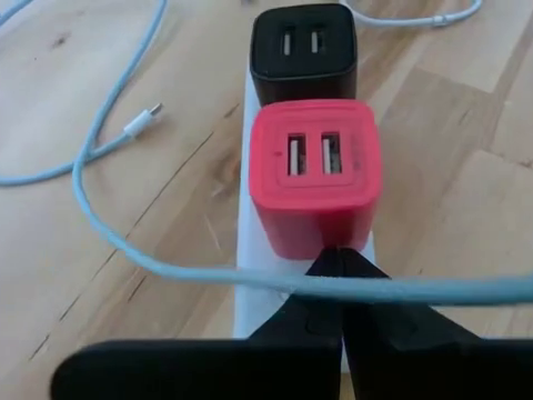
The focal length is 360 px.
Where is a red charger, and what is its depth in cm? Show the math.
Pixel: (317, 155)
Edges: (249, 178), (381, 178)
Size in pixels = 381 − 249 = 132 px
Actual size ≈ 3.2 cm
Distance from the camera = focal length × actual size ÷ size in pixels = 360 × 3.2 ÷ 132 = 8.7 cm
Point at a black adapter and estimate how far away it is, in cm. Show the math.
Pixel: (304, 40)
Edges: (250, 57), (355, 49)
Size in pixels = √((355 − 250)² + (57 − 49)²) = 105 px
Actual size ≈ 3.2 cm
Distance from the camera = focal length × actual size ÷ size in pixels = 360 × 3.2 ÷ 105 = 11.0 cm
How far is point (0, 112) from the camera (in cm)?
21.4
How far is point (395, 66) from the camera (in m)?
0.199
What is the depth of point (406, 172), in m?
0.171
